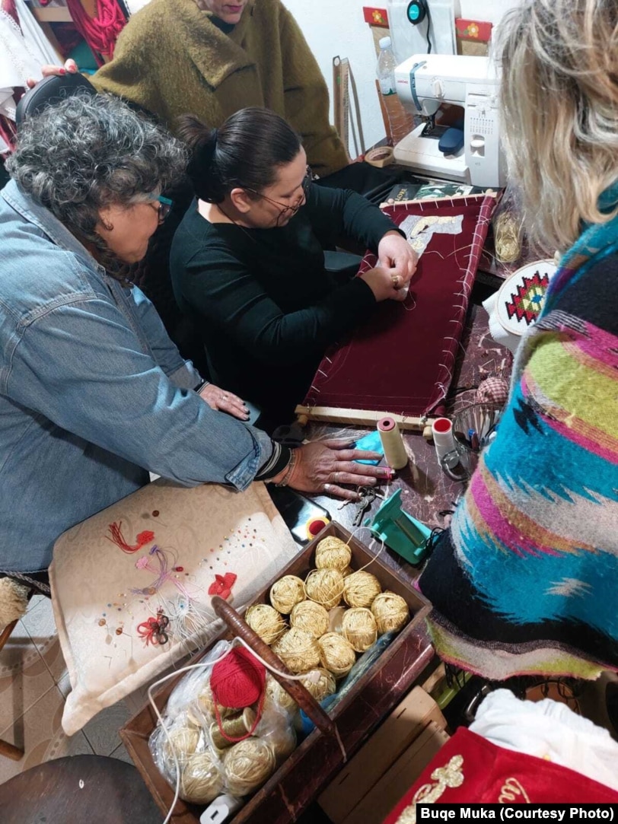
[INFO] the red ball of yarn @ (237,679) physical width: 76 millimetres.
